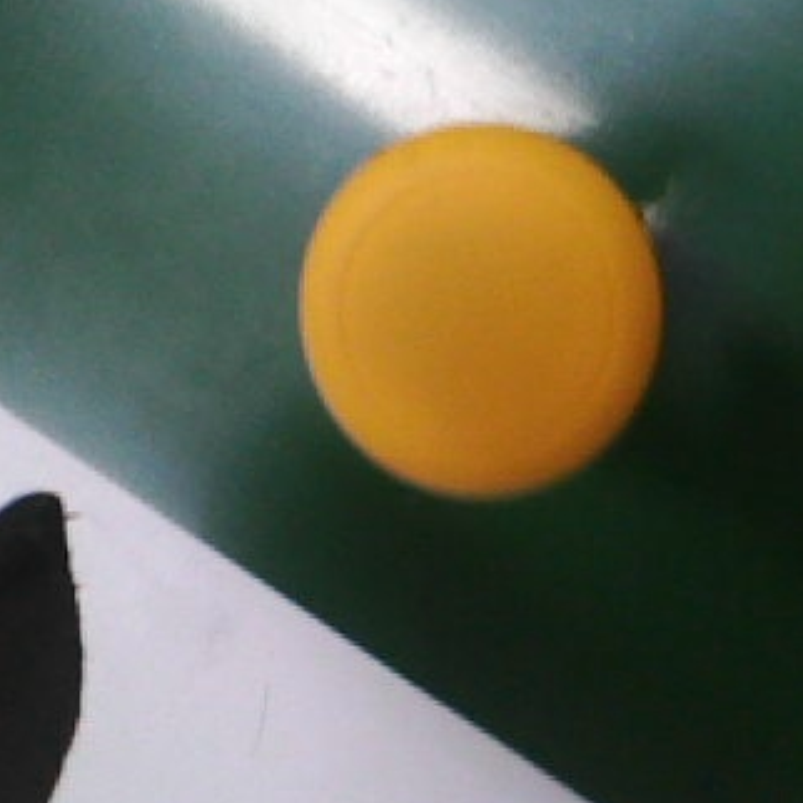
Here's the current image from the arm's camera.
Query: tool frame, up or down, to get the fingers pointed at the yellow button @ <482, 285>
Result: Up
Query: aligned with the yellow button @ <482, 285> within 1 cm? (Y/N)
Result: N
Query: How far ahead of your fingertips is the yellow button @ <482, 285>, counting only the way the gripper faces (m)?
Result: About 0.018 m
